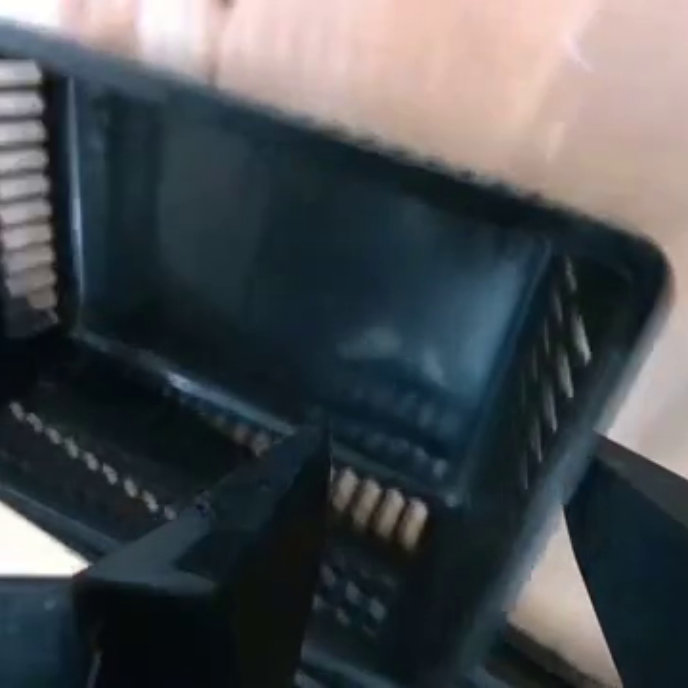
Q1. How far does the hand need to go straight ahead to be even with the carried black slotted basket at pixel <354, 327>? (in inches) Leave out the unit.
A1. 2.5

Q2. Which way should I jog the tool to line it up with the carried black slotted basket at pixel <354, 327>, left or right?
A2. left

